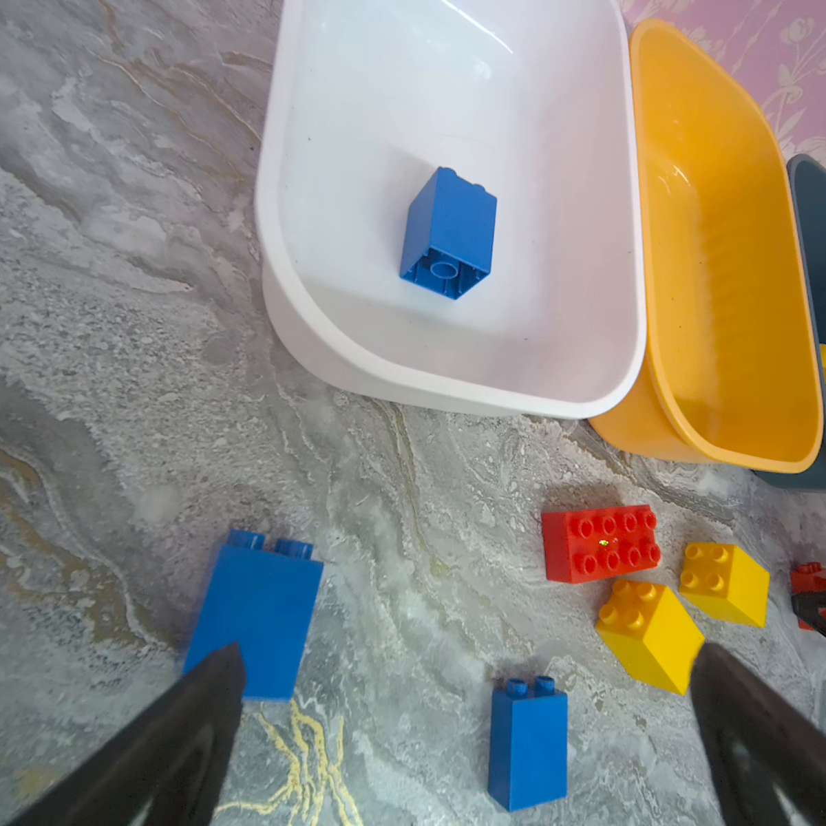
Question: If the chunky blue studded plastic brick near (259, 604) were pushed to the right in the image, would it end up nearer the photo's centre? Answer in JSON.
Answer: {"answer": "yes"}

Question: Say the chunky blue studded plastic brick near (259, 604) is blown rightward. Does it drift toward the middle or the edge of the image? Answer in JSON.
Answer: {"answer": "the middle"}

